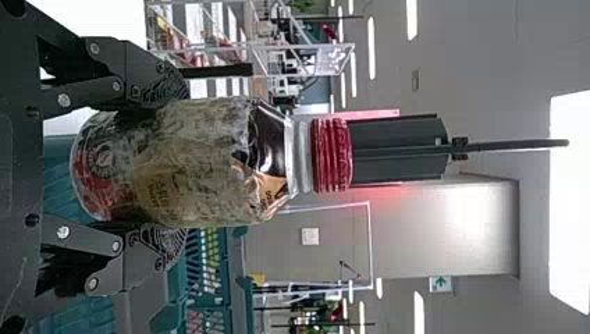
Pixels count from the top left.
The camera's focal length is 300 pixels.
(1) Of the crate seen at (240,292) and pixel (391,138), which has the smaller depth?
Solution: the crate seen at (240,292)
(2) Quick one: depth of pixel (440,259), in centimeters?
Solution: 226 cm
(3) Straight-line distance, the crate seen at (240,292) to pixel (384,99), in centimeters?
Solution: 514 cm
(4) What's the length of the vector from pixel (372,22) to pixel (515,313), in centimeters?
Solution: 550 cm
